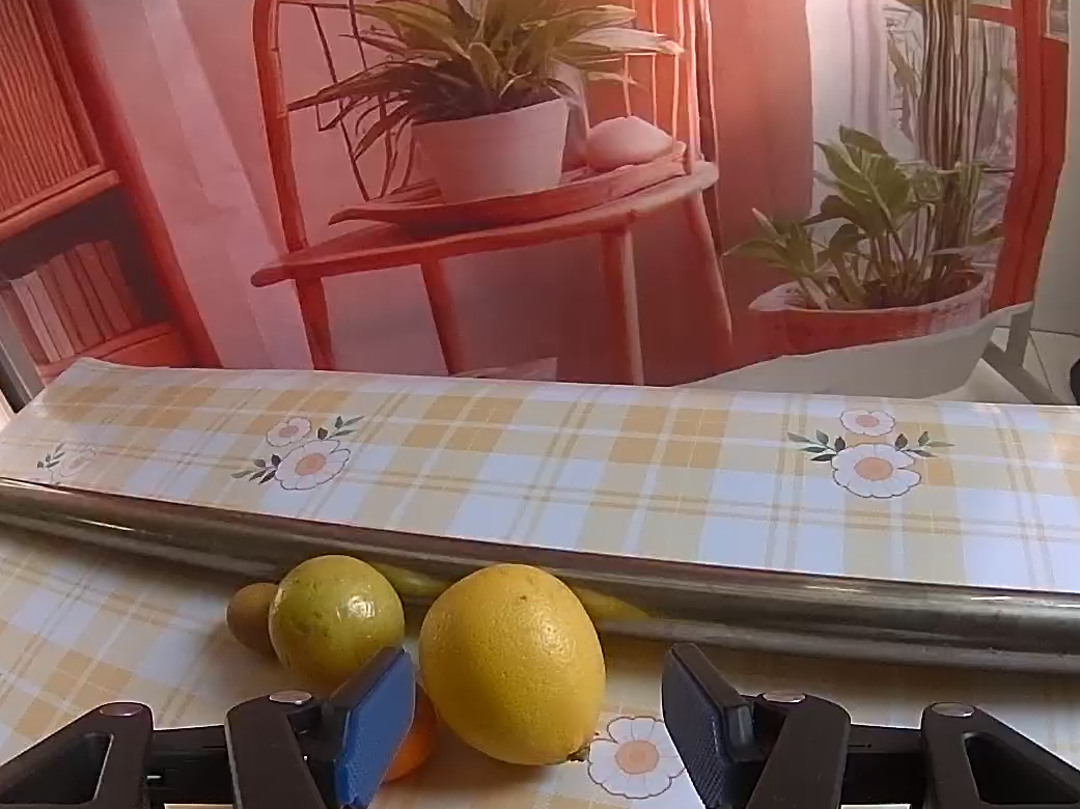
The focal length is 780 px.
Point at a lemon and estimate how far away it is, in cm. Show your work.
Position in the image: (511, 665)
Endpoints: (512, 564), (512, 762)
Span in pixels = 762 - 564 = 198 px
Real span: about 5.8 cm
Distance = focal length * real span / span in pixels = 780 * 5.8 / 198 = 22.8 cm
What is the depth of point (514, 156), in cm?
66.2
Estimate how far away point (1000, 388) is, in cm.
100.5
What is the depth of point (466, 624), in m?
0.22
